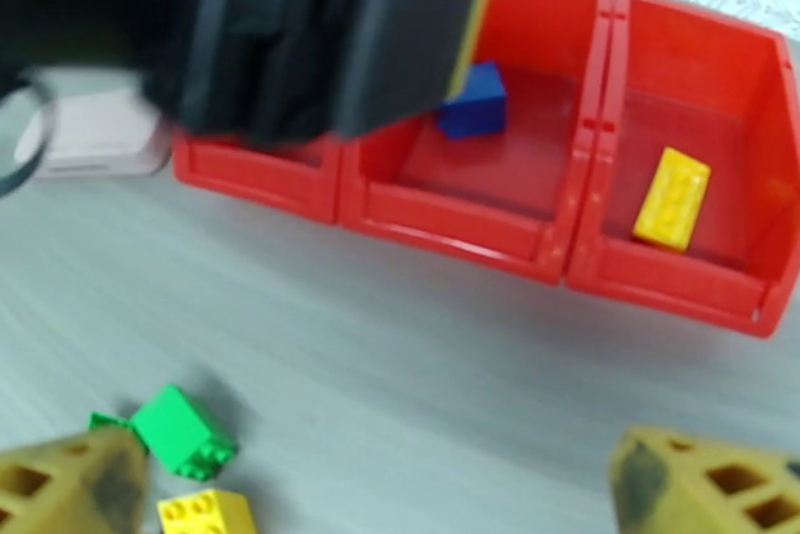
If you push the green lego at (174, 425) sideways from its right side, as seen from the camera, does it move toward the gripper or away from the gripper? away from the gripper
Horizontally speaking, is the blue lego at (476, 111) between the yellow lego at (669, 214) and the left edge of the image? yes
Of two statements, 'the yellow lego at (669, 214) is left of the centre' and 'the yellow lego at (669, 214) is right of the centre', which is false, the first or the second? the first
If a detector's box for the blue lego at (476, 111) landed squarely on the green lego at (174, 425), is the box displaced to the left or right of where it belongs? left
